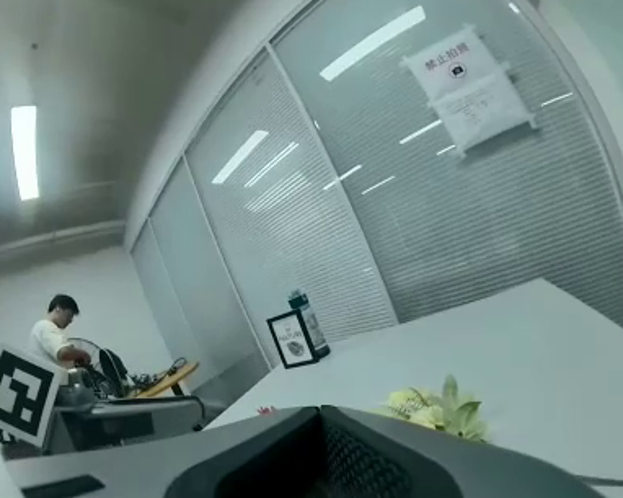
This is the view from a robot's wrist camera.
**Between point 488,245 and point 168,382, which is nearer the lens?**
point 488,245

**How far does point 512,162 lie from the point of view of this shot?**
0.77 m

**Roughly how far is point 488,245 from point 222,296 in the actual scene?**
1.84 m

**Tell me the distance from the viewpoint to point 222,296.**
1.94 m

**What's the camera depth reading for point 336,249?**
1.25 m

**What distance is point 367,178 from the camera at?**
1.11 m

